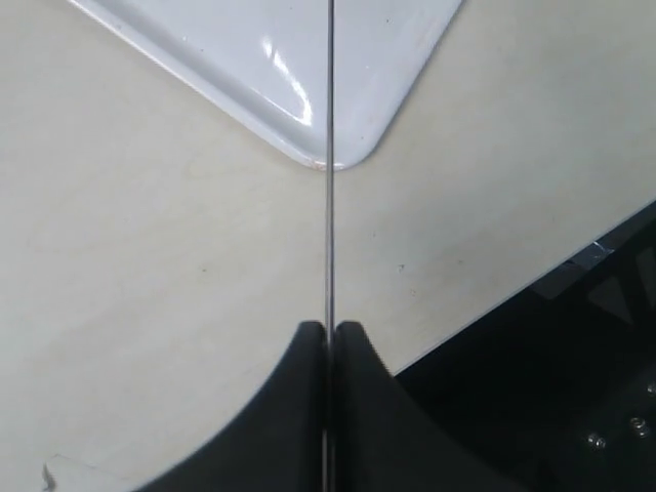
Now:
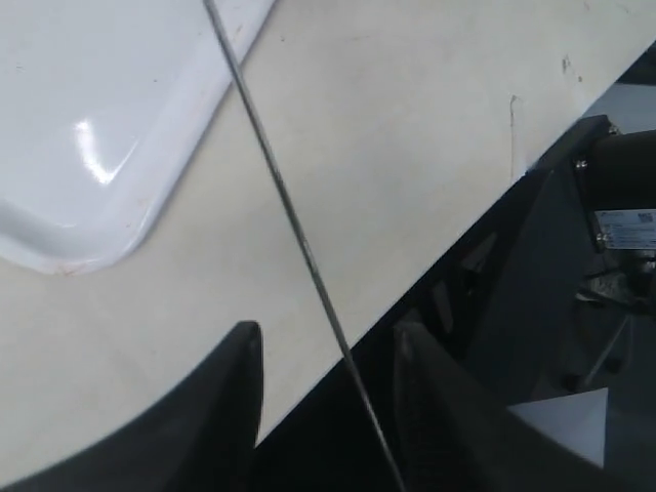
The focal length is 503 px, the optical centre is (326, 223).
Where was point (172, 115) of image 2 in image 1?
[401, 48]
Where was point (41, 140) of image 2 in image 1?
[305, 63]
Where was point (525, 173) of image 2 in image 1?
out of view
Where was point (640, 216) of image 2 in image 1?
out of view
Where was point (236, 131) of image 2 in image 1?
[452, 66]
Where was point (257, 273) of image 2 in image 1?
[460, 195]
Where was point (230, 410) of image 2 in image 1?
on the gripper
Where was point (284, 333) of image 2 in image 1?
[480, 254]
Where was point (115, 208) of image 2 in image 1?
[351, 122]
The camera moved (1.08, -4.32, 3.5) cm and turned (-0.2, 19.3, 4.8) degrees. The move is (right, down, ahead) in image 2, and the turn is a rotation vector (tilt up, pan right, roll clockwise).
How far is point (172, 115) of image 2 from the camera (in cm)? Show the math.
Same point in image 1: (401, 48)
Lens distortion: small
Corrected for the turn = (401, 48) rotated by (0.2, -19.3, -4.8) degrees = (215, 45)
Parallax in y = 45 − 115 = -70 px
Pixels from centre = 45 − 223 = -178 px
Depth = (focal length × move down − pixels from centre × move ahead) / parallax = (503 × (-4.32) − (-178) × 3.5) / (-70) = (-2172.96 − (-623)) / (-70) = -1549.96 / (-70) = 22.1 cm
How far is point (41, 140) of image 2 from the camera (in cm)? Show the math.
Same point in image 1: (305, 63)
Lens distortion: small
Corrected for the turn = (305, 63) rotated by (0.2, -19.3, -4.8) degrees = (111, 58)
Parallax in y = 58 − 140 = -82 px
Pixels from centre = 58 − 223 = -165 px
Depth = (focal length × move down − pixels from centre × move ahead) / parallax = (503 × (-4.32) − (-165) × 3.5) / (-82) = (-2172.96 − (-577.5)) / (-82) = -1595.46 / (-82) = 19.5 cm
